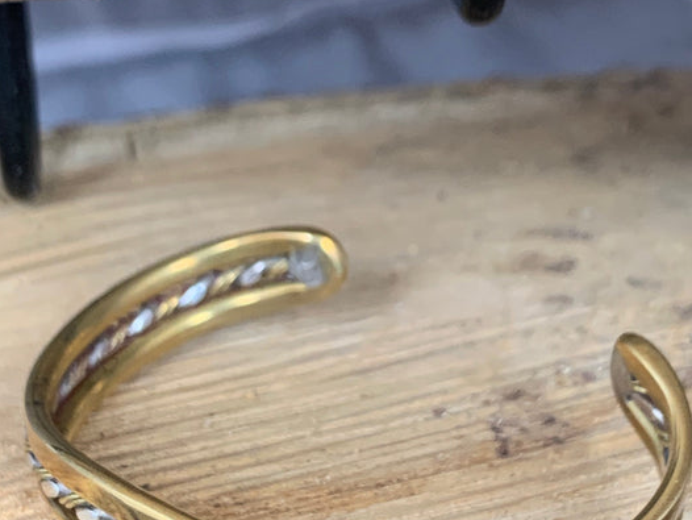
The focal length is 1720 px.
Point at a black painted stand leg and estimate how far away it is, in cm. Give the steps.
Position in the image: (12, 95)
Endpoints: (3, 4), (24, 198)
Size in the image = √((24 - 3)² + (198 - 4)²) = 195 px
Physical size ≈ 2.4 cm
Distance from the camera = focal length × physical size / size in the image = 1720 × 2.4 / 195 = 21.2 cm
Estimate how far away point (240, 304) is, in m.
0.203
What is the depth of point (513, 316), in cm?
20.1
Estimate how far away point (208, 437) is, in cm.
18.5
